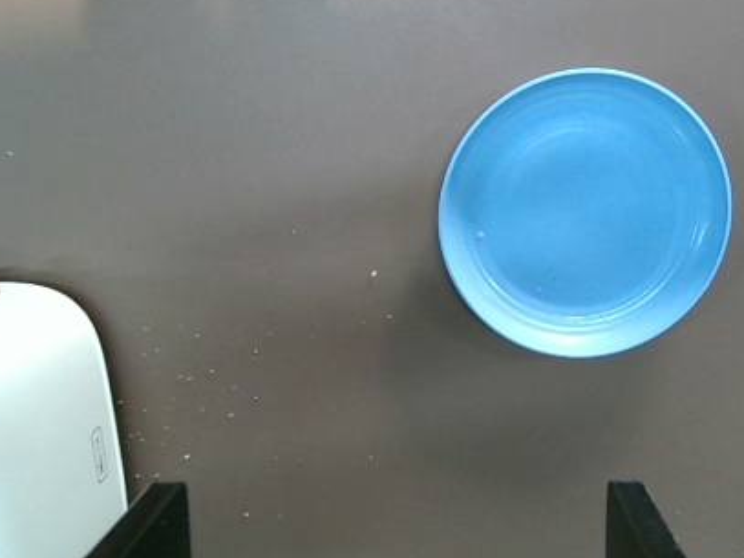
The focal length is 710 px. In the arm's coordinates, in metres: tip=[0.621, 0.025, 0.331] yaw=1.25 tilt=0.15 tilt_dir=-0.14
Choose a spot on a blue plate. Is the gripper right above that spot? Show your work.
Blue plate: pixel (587, 194)
Going straight down, the gripper lands at: (416, 205)
Gap right in the image ~ 0.118 m
Gap up in the image ~ 0.006 m
Image right, in the arm's axes = (cos(yaw), sin(yaw)) = (cos(1.25), sin(1.25)) = (0.315, 0.949)
Image up, in the arm's axes = (-sin(yaw), cos(yaw)) = (-0.949, 0.315)
Move = gap right * image right + gap up * image up = 0.118 * (0.315, 0.949) + 0.006 * (-0.949, 0.315) = (0.031, 0.114) m
Target = tip + move = (0.621, 0.025) + (0.031, 0.114) = (0.652, 0.139) m
Distance to move = sqrt(0.031**2 + 0.114**2) = 0.118 m
Lined up (within 0.02 m)? 0.118 >= 0.02, so no
